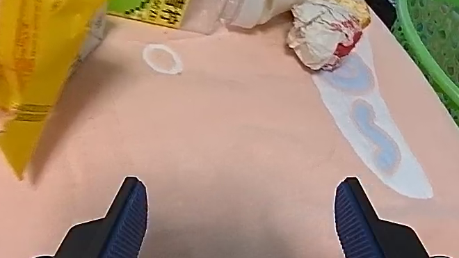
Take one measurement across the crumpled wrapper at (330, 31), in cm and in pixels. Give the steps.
Actual size ≈ 5.0 cm
Opposite edges: (303, 2), (350, 52)
Size in the image = √((350 − 303)² + (52 − 2)²) = 69 px
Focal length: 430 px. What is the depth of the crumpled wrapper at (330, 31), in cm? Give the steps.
Depth = focal length × actual size / size in the image = 430 × 5.0 / 69 = 31.2 cm
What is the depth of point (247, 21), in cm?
30.2
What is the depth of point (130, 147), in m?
0.22
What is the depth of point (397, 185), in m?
0.27
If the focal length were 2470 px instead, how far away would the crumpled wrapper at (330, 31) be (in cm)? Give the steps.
Depth = focal length × actual size / size in the image = 2470 × 5.0 / 69 = 179.0 cm
